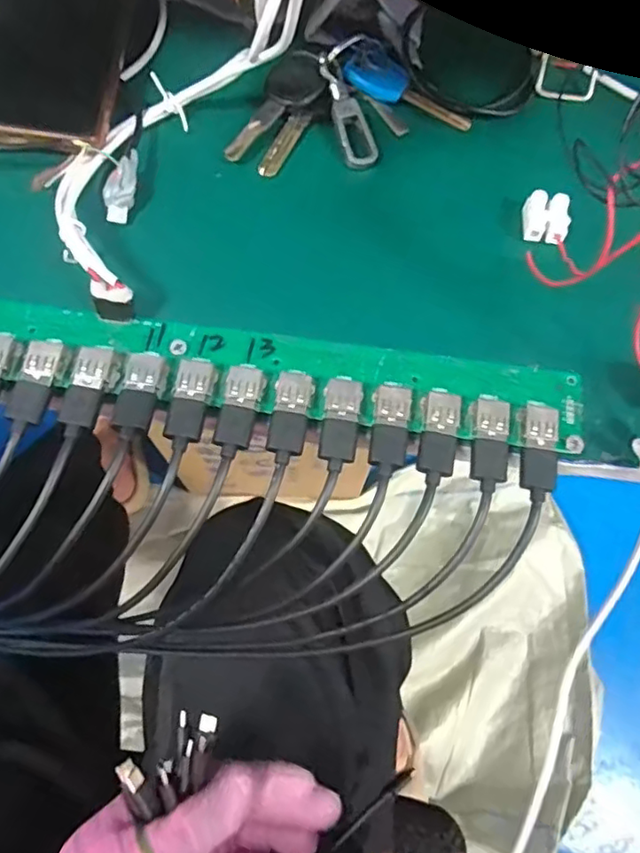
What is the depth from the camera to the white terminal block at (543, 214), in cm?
27.5
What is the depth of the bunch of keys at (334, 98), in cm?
28.6
